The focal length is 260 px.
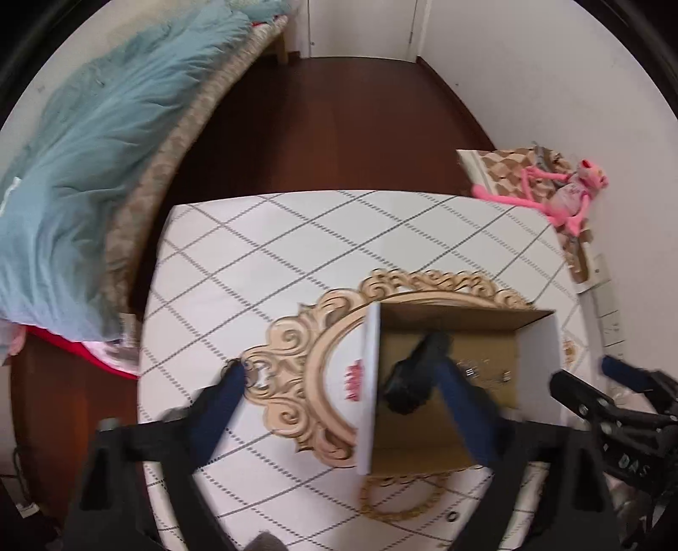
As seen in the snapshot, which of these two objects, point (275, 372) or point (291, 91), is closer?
point (275, 372)

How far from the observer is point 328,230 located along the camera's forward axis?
28.8 centimetres

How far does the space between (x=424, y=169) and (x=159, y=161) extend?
0.963 metres

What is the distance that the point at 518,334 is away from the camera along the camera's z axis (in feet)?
0.771

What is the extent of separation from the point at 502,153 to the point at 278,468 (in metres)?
0.981

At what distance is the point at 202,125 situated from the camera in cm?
47.6

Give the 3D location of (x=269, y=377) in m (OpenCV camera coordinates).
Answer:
(-0.067, 0.084, 0.227)

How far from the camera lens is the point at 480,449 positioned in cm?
6.6

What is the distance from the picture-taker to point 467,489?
0.601 feet

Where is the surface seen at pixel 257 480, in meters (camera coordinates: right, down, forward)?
(-0.079, 0.182, 0.187)

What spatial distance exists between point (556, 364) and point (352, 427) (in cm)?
19.9

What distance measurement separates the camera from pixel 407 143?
3.407 ft

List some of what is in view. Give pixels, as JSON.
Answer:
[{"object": "bead bracelet", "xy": [400, 496]}]

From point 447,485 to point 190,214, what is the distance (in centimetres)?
43.7

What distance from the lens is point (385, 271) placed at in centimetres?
27.1

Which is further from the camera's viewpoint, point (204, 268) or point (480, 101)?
point (480, 101)

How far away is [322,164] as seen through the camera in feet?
3.140

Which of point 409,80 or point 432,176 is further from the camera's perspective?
point 409,80
